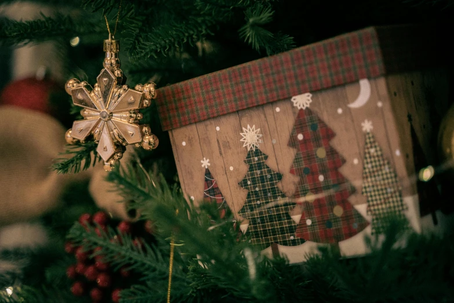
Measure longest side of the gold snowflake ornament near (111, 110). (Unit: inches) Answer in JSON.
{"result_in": 4.0}

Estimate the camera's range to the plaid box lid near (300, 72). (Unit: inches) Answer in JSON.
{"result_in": 14.8}

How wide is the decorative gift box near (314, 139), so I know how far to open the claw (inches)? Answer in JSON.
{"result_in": 7.8}

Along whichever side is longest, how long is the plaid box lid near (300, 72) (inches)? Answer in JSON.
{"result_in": 8.1}

